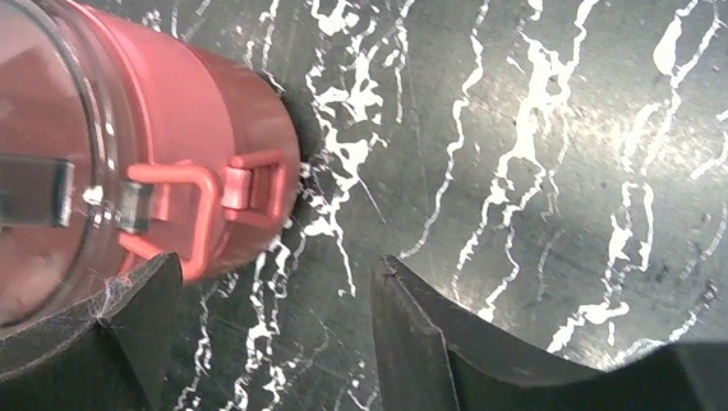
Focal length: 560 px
1. Which lies at a shorter distance from the camera: pixel (222, 372) or pixel (565, 276)?
pixel (565, 276)
2. i need the depth for pixel (539, 121)
(in cm) Leave out the unit.
31.4
3. What's the distance from my viewpoint to pixel (612, 7) (cm)? Leave out the unit.
30.1
4. What depth would a depth sensor at the camera report for pixel (469, 52) (cm)? Leave out the unit.
32.3
5. Pixel (549, 184) closer than pixel (101, 143)? Yes or no?
no
6. Judging from the image, how far is pixel (101, 143) from pixel (539, 121) (cm)? Leave out the unit.
22.9
